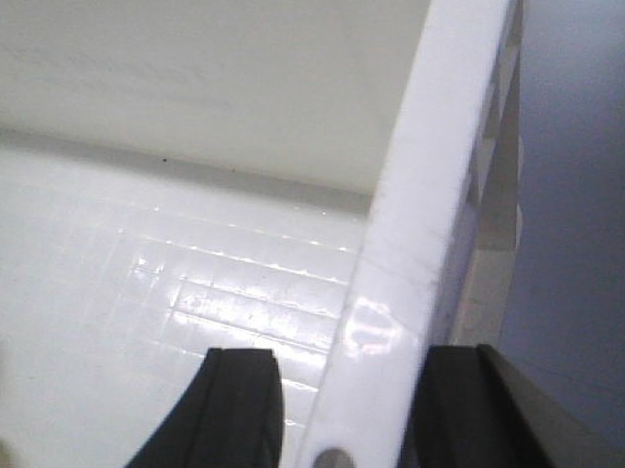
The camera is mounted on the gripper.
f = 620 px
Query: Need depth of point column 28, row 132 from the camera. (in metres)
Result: 0.443
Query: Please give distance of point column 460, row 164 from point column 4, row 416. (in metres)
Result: 0.340
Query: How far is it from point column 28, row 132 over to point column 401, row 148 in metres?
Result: 0.393
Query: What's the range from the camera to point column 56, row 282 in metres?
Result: 0.381
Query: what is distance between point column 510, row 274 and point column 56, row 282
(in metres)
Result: 0.300
